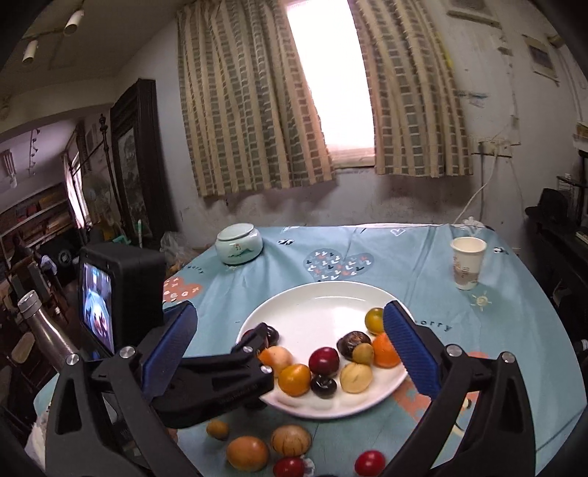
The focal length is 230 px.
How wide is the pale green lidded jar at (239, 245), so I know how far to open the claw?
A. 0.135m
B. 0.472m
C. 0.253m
A

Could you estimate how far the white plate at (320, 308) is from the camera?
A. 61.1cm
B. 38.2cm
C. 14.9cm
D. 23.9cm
B

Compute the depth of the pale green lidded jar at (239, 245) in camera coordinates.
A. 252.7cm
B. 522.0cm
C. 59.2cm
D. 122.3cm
C

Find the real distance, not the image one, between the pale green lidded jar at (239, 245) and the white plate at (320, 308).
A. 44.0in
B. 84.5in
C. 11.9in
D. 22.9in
C

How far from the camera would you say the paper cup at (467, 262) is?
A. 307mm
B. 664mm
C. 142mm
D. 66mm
A

